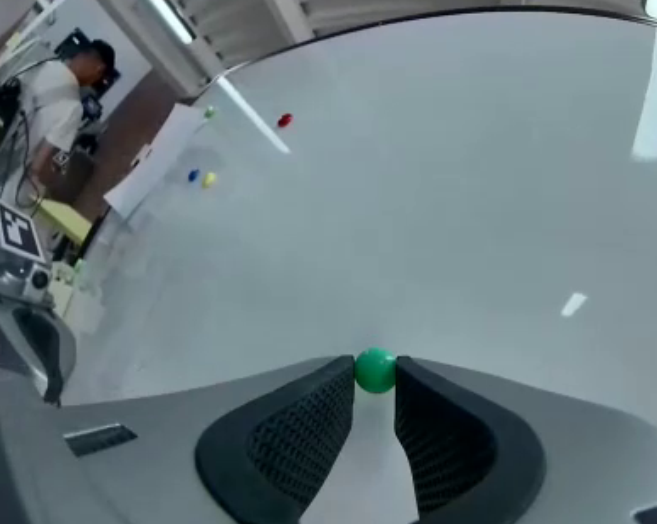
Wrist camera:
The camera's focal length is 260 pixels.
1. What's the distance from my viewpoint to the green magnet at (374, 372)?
about 0.105 meters
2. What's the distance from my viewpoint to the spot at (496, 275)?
about 0.111 meters
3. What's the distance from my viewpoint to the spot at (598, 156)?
about 0.095 meters
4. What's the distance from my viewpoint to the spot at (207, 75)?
about 2.574 meters
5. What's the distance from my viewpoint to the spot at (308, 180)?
about 0.212 meters
